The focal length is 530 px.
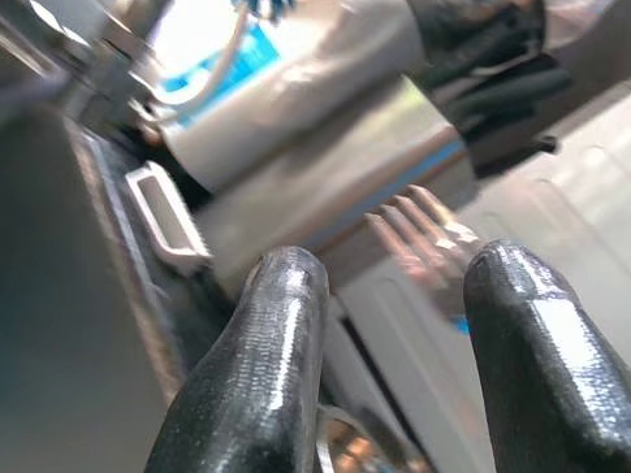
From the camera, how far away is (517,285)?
0.079 metres

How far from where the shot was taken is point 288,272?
8.8 cm

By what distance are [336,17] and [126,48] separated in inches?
8.09

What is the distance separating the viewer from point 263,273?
0.290ft

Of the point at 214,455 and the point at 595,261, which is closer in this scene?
the point at 214,455

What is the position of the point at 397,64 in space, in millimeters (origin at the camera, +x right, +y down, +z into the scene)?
(69, -145, 434)

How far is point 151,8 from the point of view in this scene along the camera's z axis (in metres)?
0.252

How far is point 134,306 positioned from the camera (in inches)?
12.52

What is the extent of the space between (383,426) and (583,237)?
0.344m

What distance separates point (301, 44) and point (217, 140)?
0.338 ft

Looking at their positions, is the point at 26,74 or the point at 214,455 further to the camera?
the point at 26,74

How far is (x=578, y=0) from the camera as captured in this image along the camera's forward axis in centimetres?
39.6

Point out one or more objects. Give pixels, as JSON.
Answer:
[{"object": "fork", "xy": [416, 224]}]

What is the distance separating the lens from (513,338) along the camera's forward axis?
7.2cm

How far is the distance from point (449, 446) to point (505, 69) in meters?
0.427

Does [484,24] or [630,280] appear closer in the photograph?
[484,24]

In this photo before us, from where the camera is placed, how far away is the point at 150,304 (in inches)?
12.48

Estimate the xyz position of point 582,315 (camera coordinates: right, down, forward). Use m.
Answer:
(0.038, 0.011, 0.070)
